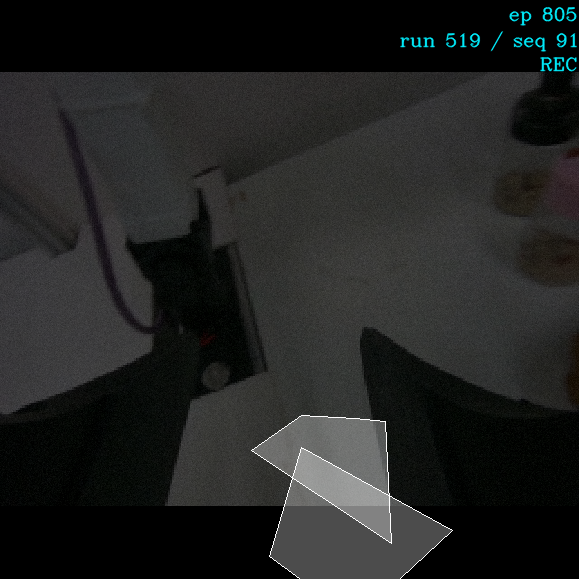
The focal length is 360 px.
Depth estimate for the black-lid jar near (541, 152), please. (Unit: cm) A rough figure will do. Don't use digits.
thirty-one centimetres
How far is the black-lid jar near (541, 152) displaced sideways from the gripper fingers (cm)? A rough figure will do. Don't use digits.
twenty-three centimetres right
